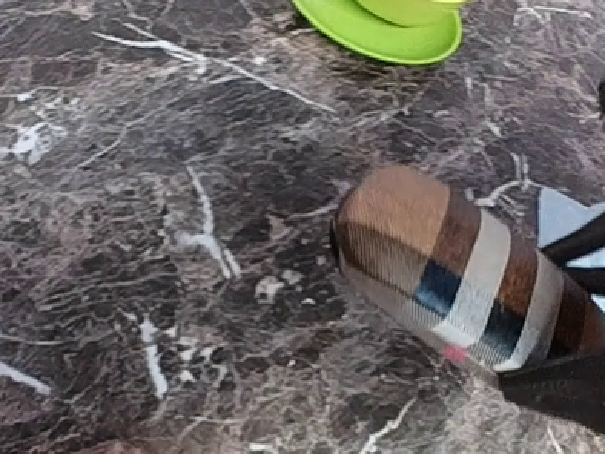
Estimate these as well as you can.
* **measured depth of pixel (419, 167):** 34.1 centimetres
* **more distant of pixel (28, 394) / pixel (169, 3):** Pixel (169, 3)
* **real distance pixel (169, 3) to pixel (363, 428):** 30.6 centimetres
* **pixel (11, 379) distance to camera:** 21.6 centimetres
